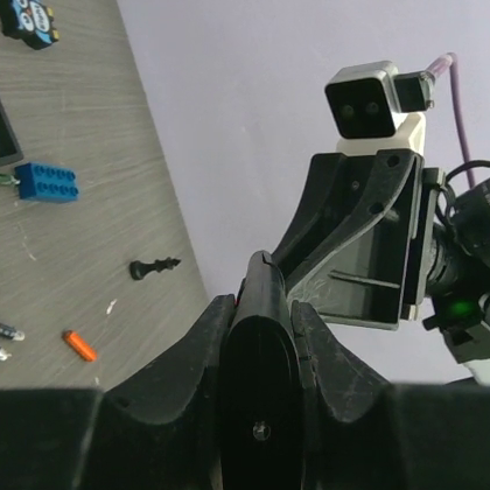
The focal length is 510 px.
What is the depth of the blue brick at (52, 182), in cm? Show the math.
Actual size ≈ 5.8 cm
Edges: (19, 180), (76, 185)
Size in pixels = √((76 - 19)² + (185 - 180)²) = 57 px
Distance = focal length × actual size / size in pixels = 510 × 5.8 / 57 = 51.9 cm
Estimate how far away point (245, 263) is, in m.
0.860
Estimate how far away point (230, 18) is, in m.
0.765
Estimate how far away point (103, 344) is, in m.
0.542
